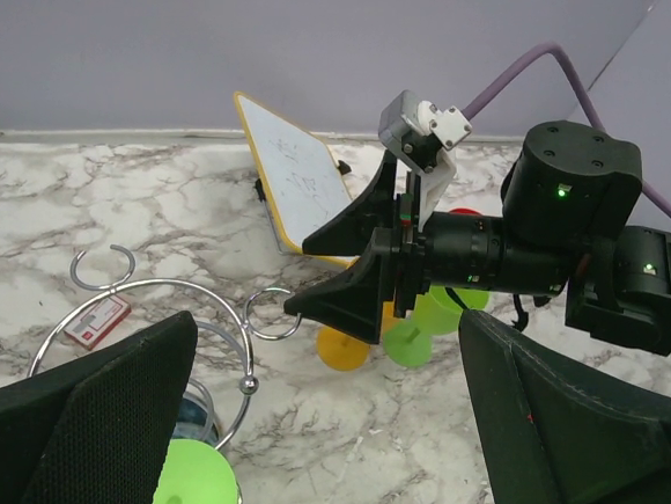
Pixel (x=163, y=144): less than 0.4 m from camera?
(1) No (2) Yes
1
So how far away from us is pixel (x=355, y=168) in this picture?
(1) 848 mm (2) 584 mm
1
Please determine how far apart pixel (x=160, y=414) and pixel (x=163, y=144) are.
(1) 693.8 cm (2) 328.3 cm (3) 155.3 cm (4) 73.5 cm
4
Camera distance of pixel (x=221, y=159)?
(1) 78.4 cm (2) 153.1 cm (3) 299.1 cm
1
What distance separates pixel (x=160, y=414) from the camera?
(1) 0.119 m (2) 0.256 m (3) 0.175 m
1
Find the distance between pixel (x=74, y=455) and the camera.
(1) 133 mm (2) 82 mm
2
